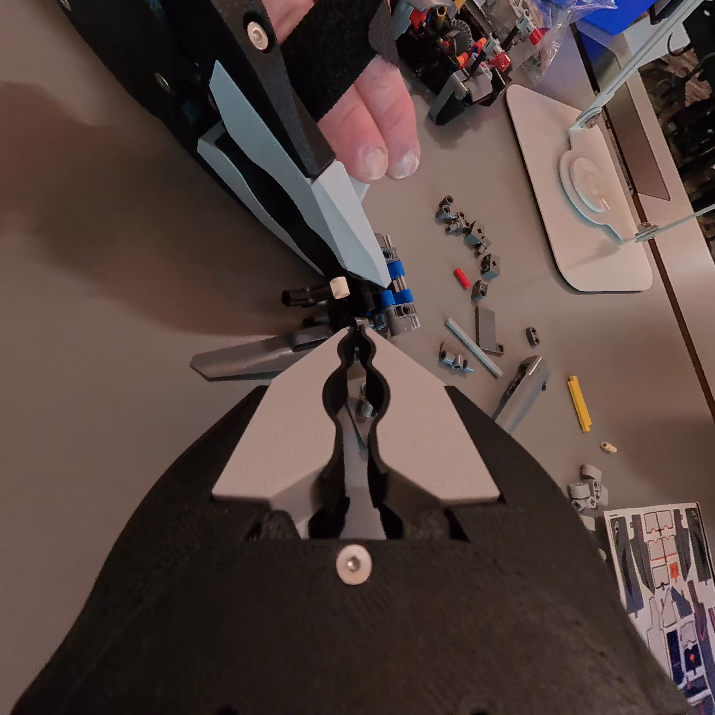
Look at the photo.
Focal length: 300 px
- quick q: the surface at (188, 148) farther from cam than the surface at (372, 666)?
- Yes.
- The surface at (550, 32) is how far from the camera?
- Approximately 0.33 m.
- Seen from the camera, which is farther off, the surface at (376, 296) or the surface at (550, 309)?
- The surface at (550, 309).
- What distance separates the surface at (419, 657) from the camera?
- Approximately 0.04 m.
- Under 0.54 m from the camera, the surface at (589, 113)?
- Yes.
